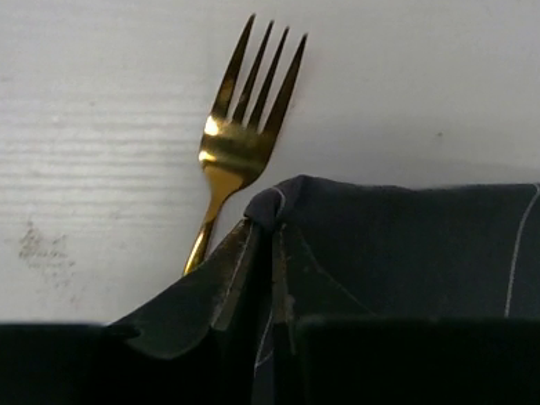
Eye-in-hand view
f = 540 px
Input: Estimate how far from the lens the spot at pixel [247, 100] is. Answer in a sentence.
Output: The spot at pixel [247, 100] sits about 180 mm away.
Input: Estimate how far from the lens the spot at pixel [120, 109] is. Answer in a sentence.
Output: It's roughly 179 mm from the lens.
Input: Say the depth of the spot at pixel [68, 289]. Tell me briefly.
Output: About 180 mm from the camera.
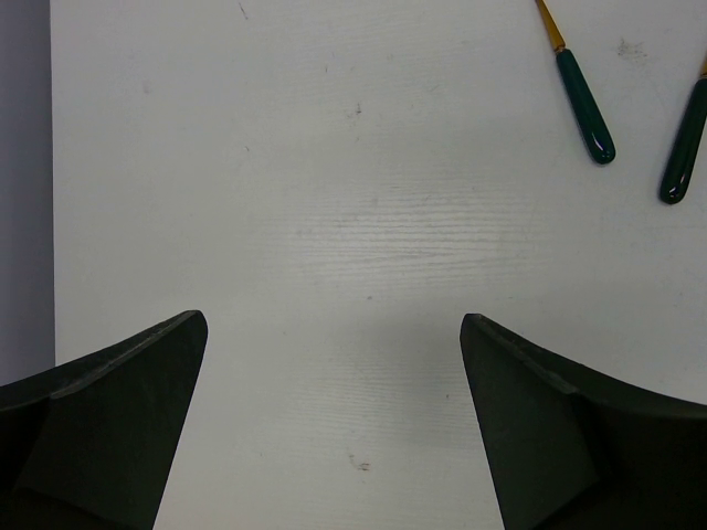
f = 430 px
Input: Estimate how far from the lens the spot at pixel [386, 325] is. Answer in a sentence.
Output: The spot at pixel [386, 325] sits about 328 mm away.
Input: Estimate how far from the lens the spot at pixel [326, 340] is. Answer in a sentence.
Output: It's roughly 337 mm from the lens.
Input: Say the depth of the spot at pixel [73, 485]. Tell me briefly.
Output: About 79 mm from the camera.
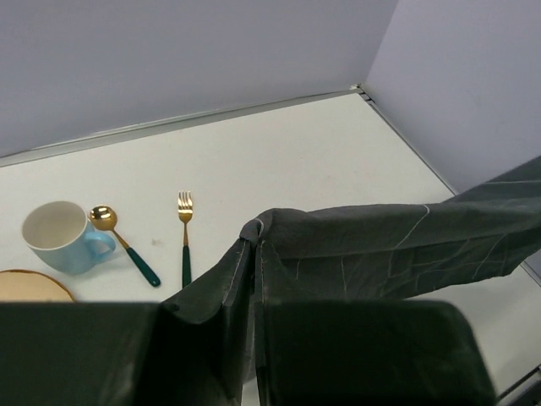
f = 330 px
Input: Estimate how far from the lens the spot at pixel [501, 352] is. Answer in a sentence.
Output: The spot at pixel [501, 352] sits about 528 mm away.
Input: Estimate how far from the lens the spot at pixel [230, 386] is. Answer in a sentence.
Output: It's roughly 74 mm from the lens.
Input: Say the depth of the spot at pixel [33, 178]. Tell me briefly.
Output: About 604 mm from the camera.
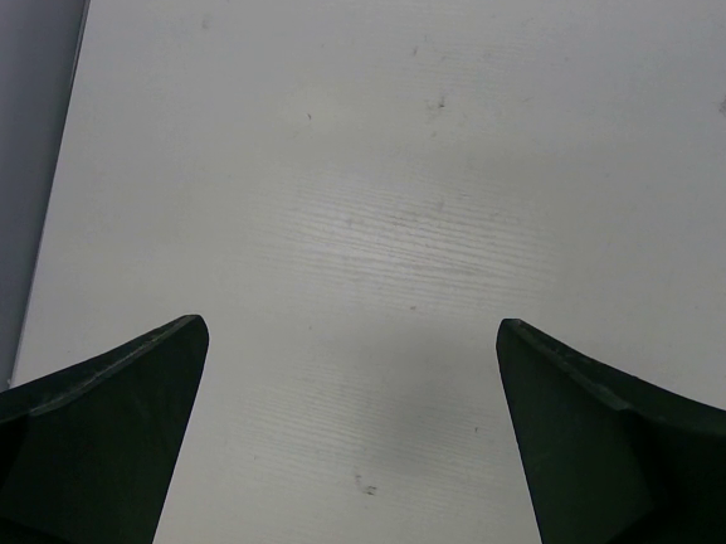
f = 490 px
Input: Estimate how far from the lens the spot at pixel [676, 52] is. Answer in a sentence.
Output: The spot at pixel [676, 52] sits about 328 mm away.
Input: Estimate how far from the lens the spot at pixel [154, 493] is. Answer in a sentence.
Output: It's roughly 116 mm from the lens.
Input: Say the depth of the spot at pixel [18, 131]. Tell me briefly.
Output: About 386 mm from the camera.
